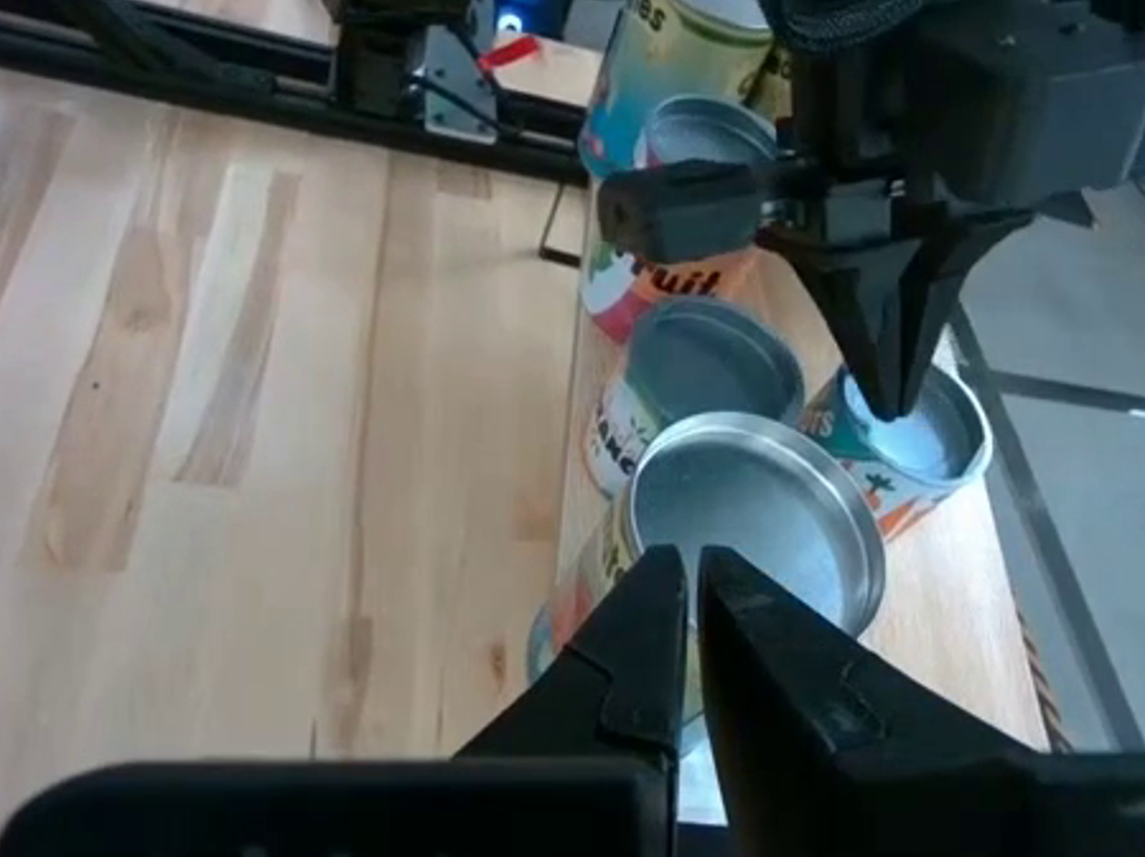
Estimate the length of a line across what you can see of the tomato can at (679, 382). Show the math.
Physical span ≈ 7.3 cm
Edges: (592, 418), (781, 341)
Apparent span = √((781 - 592)² + (418 - 341)²) = 204 px
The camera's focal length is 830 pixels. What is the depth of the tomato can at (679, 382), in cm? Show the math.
Depth = focal length × physical span / apparent span = 830 × 7.3 / 204 = 29.7 cm
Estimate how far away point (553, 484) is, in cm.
47.7
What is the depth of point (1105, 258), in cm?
262.6
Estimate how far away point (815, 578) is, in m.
0.199
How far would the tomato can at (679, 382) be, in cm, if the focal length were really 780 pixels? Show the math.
Depth = focal length × physical span / apparent span = 780 × 7.3 / 204 = 27.9 cm
